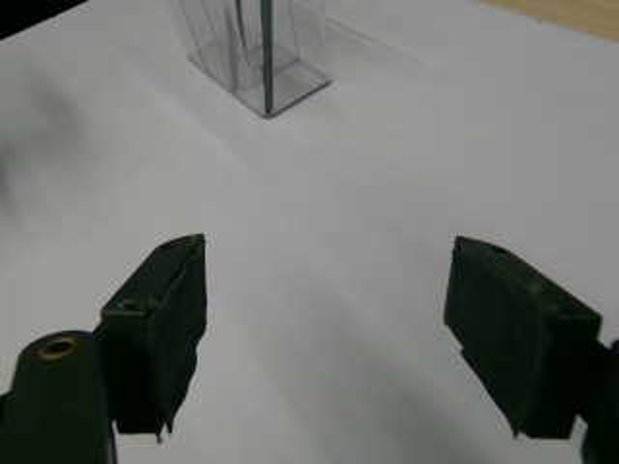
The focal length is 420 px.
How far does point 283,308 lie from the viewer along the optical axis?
0.199 metres

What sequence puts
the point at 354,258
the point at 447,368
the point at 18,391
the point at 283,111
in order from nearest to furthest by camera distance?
the point at 18,391 → the point at 447,368 → the point at 354,258 → the point at 283,111

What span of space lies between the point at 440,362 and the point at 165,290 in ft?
0.439

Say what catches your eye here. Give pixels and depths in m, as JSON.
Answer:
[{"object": "container", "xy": [258, 51], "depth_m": 0.247}]

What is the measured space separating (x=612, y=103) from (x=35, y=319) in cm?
34.1

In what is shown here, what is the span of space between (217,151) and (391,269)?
0.142 meters

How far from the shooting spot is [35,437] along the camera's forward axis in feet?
0.156

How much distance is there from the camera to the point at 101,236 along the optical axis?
245 mm

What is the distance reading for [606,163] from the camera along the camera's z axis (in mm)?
221

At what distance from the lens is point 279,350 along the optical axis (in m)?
0.186

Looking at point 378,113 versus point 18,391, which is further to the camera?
point 378,113

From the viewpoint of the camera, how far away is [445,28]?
320 mm

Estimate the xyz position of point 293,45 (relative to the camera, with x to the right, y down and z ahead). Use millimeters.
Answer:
(-10, -116, 260)

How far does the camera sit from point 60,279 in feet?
0.757

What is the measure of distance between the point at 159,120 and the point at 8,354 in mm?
182

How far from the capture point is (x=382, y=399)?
16.8 centimetres

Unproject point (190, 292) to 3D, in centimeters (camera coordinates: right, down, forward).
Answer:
(-2.4, 1.2, 8.3)

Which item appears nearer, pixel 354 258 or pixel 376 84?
pixel 354 258
